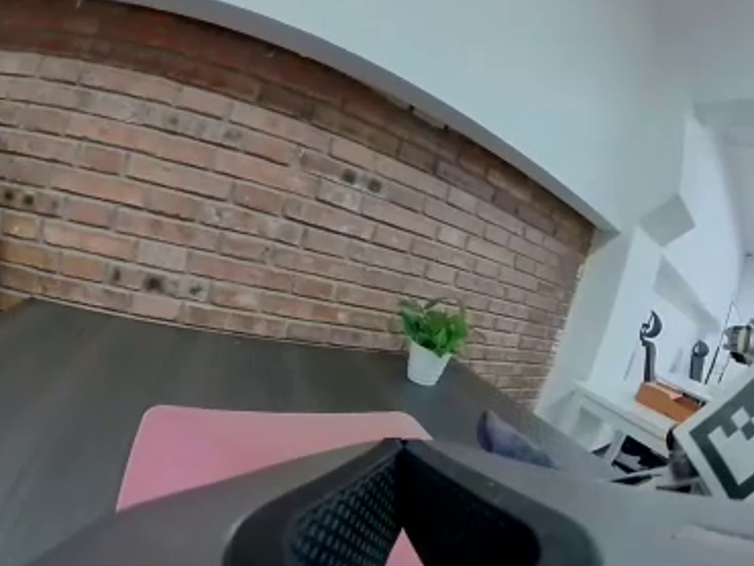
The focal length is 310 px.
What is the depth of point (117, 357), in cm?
42.0
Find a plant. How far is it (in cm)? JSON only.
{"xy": [439, 330], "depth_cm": 75.1}
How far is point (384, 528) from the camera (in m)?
0.090
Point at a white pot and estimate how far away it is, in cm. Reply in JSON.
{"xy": [424, 367], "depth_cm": 74.0}
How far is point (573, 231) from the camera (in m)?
1.205
